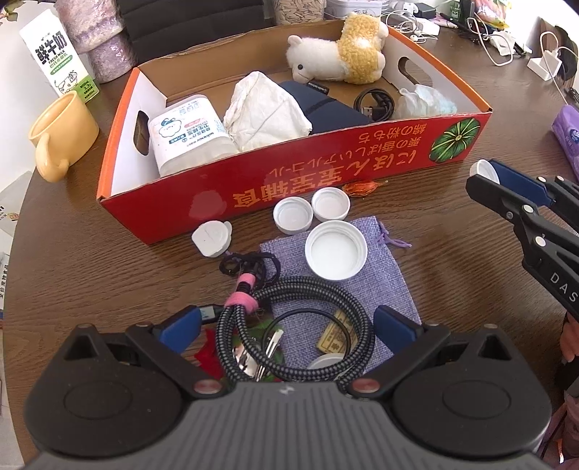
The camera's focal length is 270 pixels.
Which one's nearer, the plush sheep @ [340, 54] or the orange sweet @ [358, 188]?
orange sweet
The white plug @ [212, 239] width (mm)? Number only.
31
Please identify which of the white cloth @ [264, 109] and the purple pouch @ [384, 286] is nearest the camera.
purple pouch
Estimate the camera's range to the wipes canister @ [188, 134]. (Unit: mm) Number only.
197
